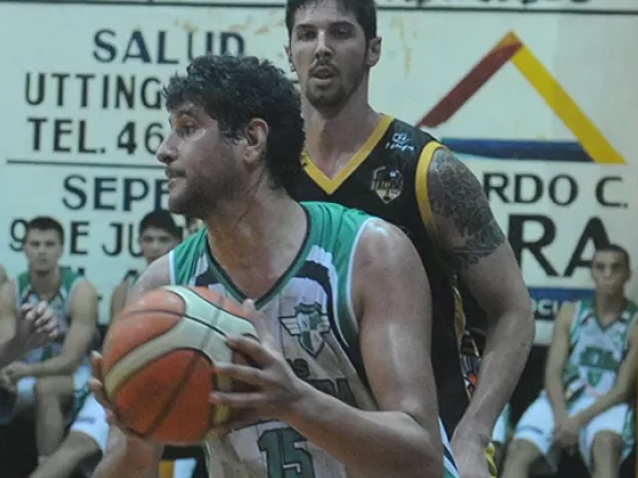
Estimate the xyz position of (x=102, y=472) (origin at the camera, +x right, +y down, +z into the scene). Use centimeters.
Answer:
(-43, 47, 386)

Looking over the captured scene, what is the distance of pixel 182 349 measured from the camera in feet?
10.9

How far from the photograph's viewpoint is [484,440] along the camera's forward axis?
4491mm

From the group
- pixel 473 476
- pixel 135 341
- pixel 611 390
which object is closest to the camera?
pixel 135 341

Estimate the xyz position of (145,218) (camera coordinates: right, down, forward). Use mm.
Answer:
(-986, -117, 11051)

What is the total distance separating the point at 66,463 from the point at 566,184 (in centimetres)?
333

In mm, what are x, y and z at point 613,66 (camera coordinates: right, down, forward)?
(1720, -1007, 11429)

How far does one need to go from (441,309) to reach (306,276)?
1069mm

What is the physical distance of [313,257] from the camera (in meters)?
3.72

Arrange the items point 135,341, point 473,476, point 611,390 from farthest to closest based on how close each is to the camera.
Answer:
point 611,390, point 473,476, point 135,341

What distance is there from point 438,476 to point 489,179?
318 inches

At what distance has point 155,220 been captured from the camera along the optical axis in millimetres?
11013

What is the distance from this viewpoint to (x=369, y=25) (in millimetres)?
4688

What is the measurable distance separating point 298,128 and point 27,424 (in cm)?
772

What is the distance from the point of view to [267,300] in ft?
12.2

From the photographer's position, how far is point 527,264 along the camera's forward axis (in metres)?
11.5

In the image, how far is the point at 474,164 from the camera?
11577 mm

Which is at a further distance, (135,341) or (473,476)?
(473,476)

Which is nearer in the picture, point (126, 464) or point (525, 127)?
point (126, 464)

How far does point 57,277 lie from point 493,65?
286 centimetres

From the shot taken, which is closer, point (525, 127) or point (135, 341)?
point (135, 341)

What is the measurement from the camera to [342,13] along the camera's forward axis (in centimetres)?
462

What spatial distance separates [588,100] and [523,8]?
0.68m
